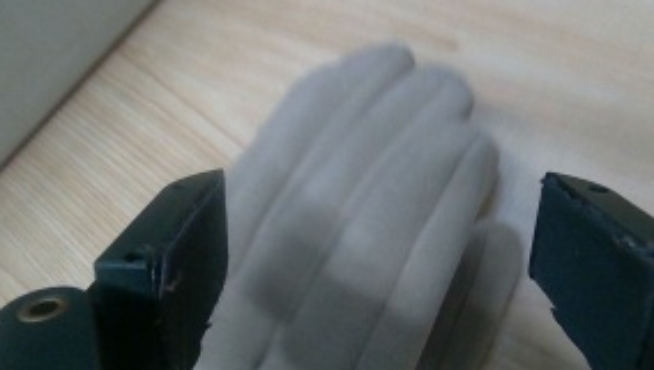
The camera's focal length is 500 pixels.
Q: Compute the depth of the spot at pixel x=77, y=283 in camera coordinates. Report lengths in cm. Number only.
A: 17.9
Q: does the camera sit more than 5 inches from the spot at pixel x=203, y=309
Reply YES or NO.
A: NO
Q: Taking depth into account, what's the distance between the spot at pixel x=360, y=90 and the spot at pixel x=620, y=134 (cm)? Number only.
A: 7.9
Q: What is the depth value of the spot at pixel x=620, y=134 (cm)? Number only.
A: 14.5
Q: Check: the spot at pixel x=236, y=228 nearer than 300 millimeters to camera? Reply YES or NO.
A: YES
